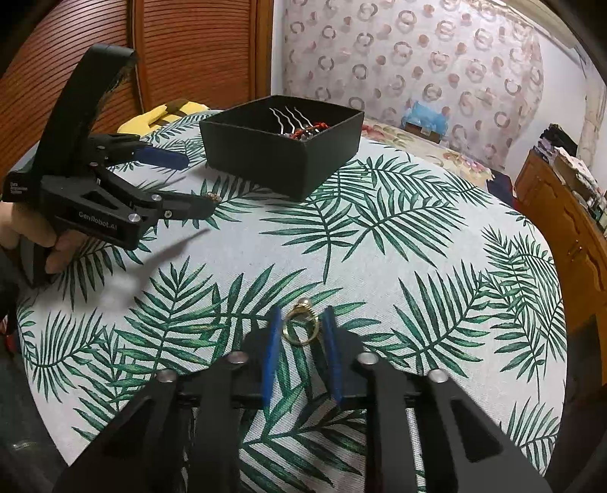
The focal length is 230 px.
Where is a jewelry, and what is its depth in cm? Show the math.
Position in the image: (302, 307)
Edge pixels: (288, 312), (316, 336)
Apparent size = sqrt((316 - 288)^2 + (336 - 312)^2) = 37 px
Real size ≈ 2.1 cm
Depth = focal length * real size / apparent size = 230 * 2.1 / 37 = 13.1 cm
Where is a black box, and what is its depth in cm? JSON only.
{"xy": [245, 144], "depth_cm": 18.2}
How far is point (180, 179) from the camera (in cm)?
22.0
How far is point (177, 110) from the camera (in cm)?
57.4
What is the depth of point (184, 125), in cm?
34.4
